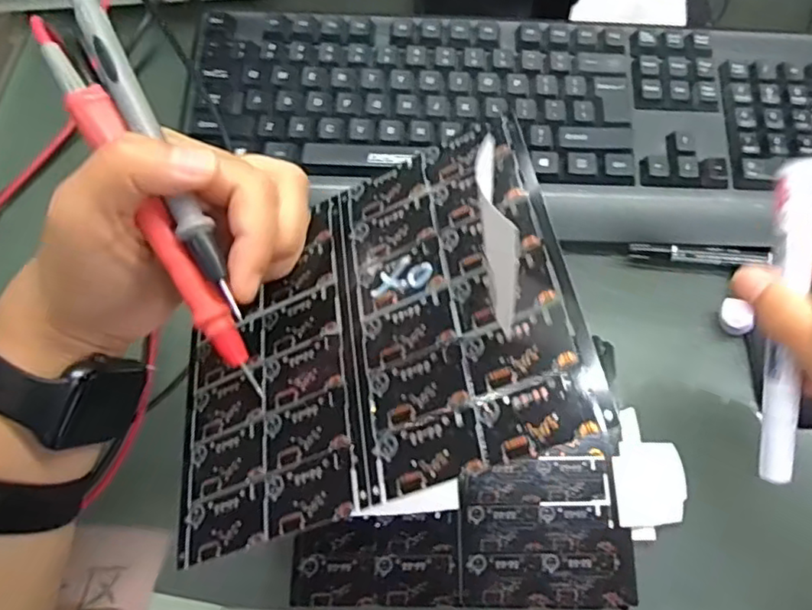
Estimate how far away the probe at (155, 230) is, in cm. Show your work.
Endpoints: (42, 21), (261, 398)
Actual size ≈ 16.2 cm
Size in the image = √((261 − 42)² + (398 − 21)²) = 436 px
Focal length ≈ 610 px
Depth = focal length × actual size / size in the image = 610 × 16.2 / 436 = 22.7 cm
